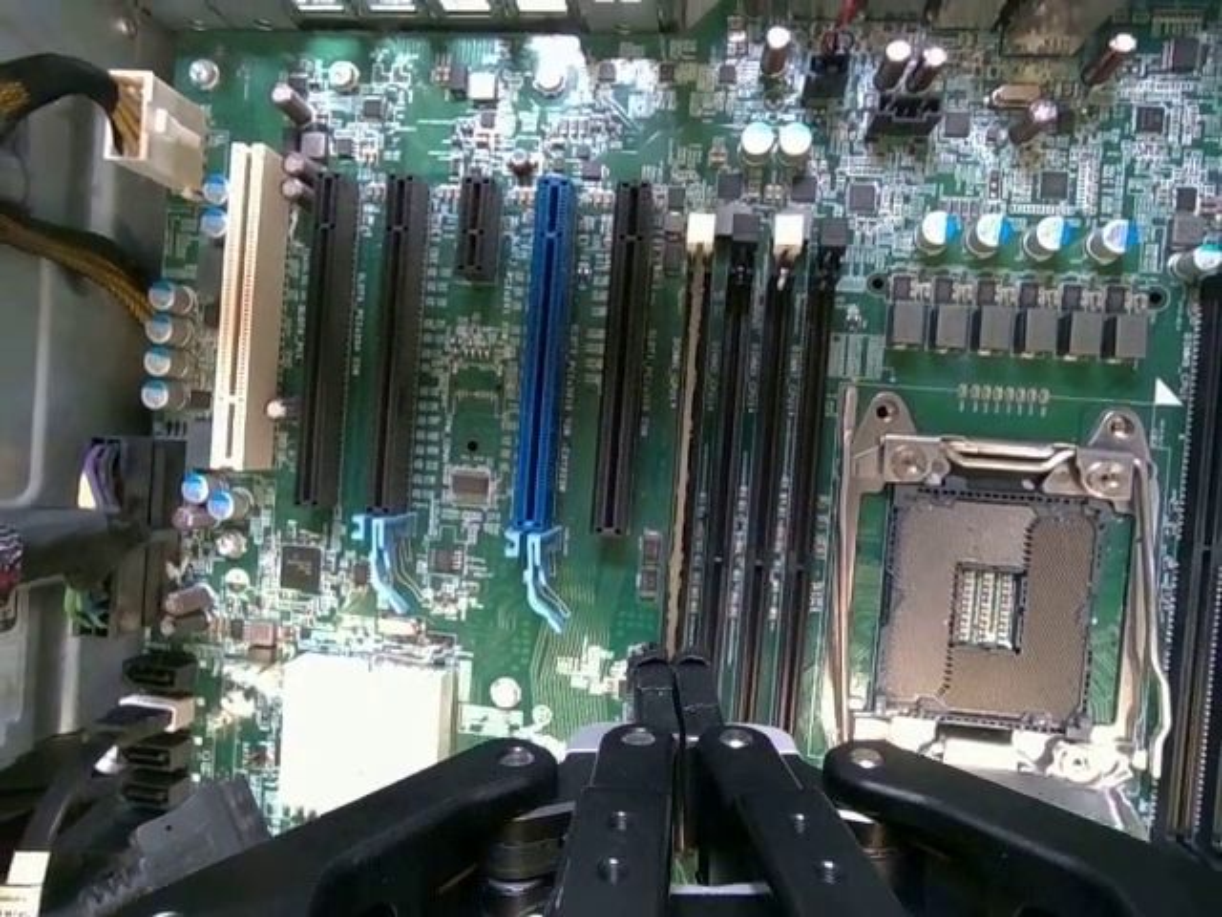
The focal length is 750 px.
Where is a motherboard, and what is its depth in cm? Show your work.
Position in the image: (753, 342)
Opposite edges: (157, 415), (1188, 420)
Apparent span = sqrt((1188 - 157)^2 + (420 - 415)^2) = 1031 px
Real span ≈ 27.3 cm
Depth = focal length * real span / apparent span = 750 * 27.3 / 1031 = 19.9 cm
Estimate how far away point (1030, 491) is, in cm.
18.5
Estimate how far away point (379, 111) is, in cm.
20.6
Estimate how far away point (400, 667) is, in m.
0.203
